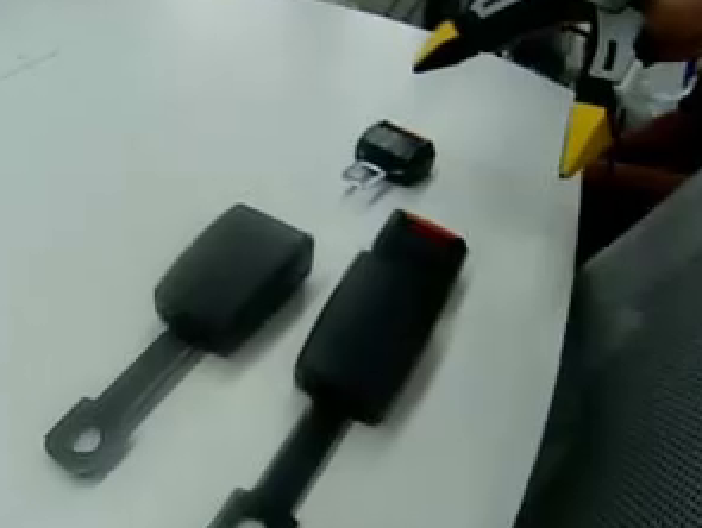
[INFO] more distant of the spot at pixel [117, 284] / the spot at pixel [189, 139]: The spot at pixel [189, 139]
[INFO] the spot at pixel [8, 253] or the spot at pixel [527, 317] farther away: The spot at pixel [527, 317]
[INFO] real distance the spot at pixel [527, 317] to the spot at pixel [117, 284]: 23 cm
